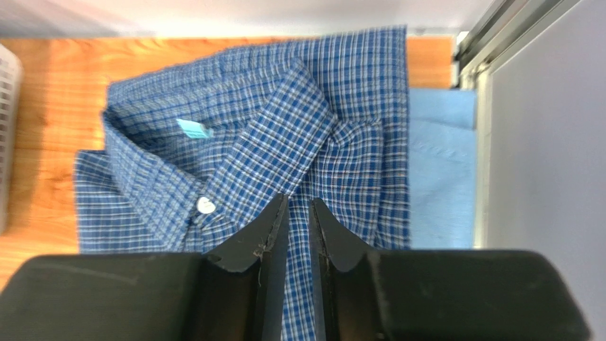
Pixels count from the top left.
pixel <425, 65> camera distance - 26.0 cm
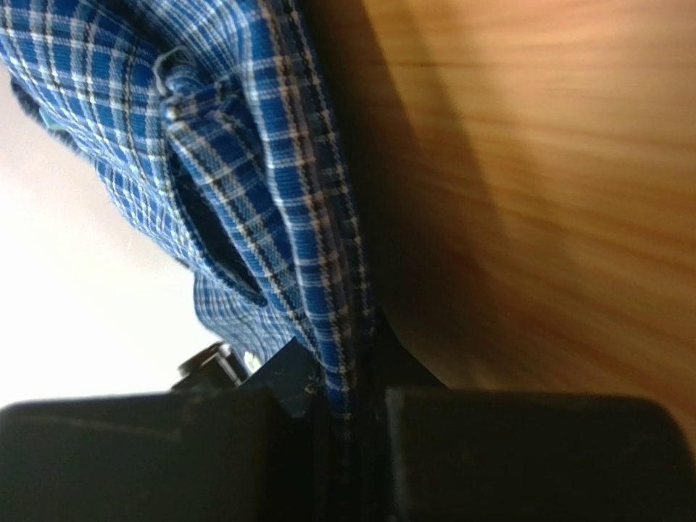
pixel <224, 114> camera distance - 9.3 cm
